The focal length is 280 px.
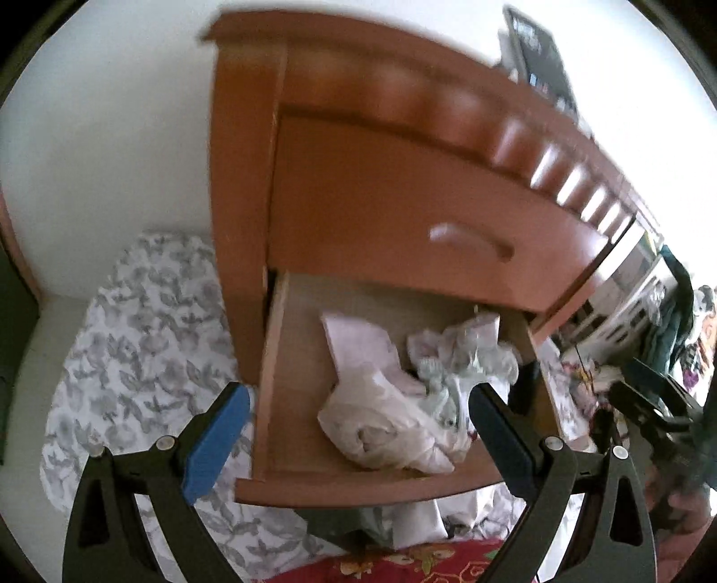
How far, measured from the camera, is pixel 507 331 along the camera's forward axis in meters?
0.394

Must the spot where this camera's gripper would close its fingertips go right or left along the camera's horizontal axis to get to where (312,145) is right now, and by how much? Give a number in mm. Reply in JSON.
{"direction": "left", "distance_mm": 31}

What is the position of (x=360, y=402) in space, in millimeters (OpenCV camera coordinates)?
(3, 80, 227)

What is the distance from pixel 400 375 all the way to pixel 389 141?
0.745 ft

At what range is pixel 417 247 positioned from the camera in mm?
242

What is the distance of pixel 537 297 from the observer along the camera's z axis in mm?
303

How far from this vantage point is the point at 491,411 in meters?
0.085

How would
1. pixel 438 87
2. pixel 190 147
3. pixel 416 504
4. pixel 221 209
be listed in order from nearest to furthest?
pixel 438 87, pixel 221 209, pixel 416 504, pixel 190 147

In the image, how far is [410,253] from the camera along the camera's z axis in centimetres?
24.7

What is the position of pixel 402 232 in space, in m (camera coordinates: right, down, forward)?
(0.039, -0.066, 0.229)

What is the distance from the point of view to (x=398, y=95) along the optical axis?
132 millimetres

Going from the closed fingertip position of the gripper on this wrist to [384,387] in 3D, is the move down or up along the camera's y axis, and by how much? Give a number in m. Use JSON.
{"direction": "down", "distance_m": 0.035}

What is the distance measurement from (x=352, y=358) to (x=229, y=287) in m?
0.151

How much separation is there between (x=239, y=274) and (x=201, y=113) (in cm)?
43.2

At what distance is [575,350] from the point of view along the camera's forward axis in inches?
24.98

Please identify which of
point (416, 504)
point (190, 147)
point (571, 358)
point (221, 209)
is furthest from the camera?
point (571, 358)

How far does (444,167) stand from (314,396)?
9.89 inches

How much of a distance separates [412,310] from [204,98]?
1.867 ft

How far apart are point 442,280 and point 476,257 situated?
4.4 cm

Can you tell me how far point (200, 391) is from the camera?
15.43 inches

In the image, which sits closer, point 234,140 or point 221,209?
point 234,140

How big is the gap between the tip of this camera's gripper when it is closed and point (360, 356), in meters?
0.172

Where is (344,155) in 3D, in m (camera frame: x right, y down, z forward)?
(-0.009, -0.108, 0.171)

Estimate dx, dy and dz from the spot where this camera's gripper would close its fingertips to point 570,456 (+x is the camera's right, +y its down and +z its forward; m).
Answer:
(0.061, 0.007, -0.079)

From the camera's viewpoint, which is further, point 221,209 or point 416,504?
point 416,504

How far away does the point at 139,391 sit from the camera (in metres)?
0.349

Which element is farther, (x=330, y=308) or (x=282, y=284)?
(x=330, y=308)
